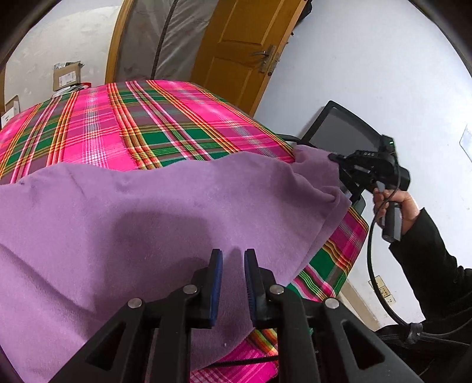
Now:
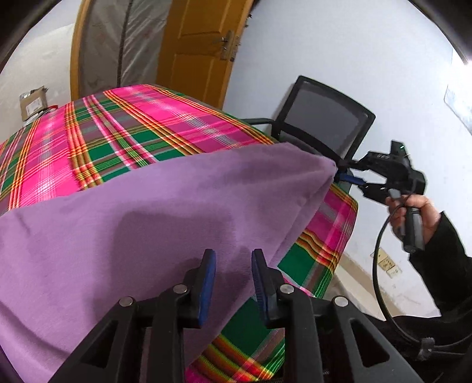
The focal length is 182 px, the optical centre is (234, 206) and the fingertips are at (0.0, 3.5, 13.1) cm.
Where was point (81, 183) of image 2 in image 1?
[139, 162]
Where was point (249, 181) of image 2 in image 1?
[283, 190]
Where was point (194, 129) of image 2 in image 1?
[241, 137]
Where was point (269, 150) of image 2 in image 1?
[300, 164]
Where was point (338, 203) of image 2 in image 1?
[354, 223]
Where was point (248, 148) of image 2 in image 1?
[285, 163]
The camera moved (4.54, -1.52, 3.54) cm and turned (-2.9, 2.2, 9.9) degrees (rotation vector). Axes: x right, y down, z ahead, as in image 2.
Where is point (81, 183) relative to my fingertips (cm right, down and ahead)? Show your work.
Match in image 1: (139, 162)
Lens distortion: too large to triangulate
Depth ≈ 15.7 cm
Right of the camera ≈ -18.1 cm
Down from the camera ≈ -2.8 cm
Offset = (right, down, depth) - fingertips = (-18.1, -2.8, 15.7) - (0.0, 3.5, 13.1) = (-18.1, -6.3, 2.6) cm
Would closing now pinch that exact spot? no
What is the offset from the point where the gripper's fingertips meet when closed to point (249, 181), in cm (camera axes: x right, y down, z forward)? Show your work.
Match in image 1: (283, 190)
Lens distortion: too large to triangulate
Depth ≈ 20.4 cm
Right of the camera = (x - centre x) × depth / focal length = (249 - 234) × 20.4 / 182 = 1.7 cm
Down from the camera = (y - centre y) × depth / focal length = (181 - 206) × 20.4 / 182 = -2.8 cm
Offset = (right, down, depth) - fingertips = (1.7, -2.8, 20.4) - (0.0, 3.5, 13.1) = (1.7, -6.3, 7.3) cm
Would closing now pinch that exact spot? no
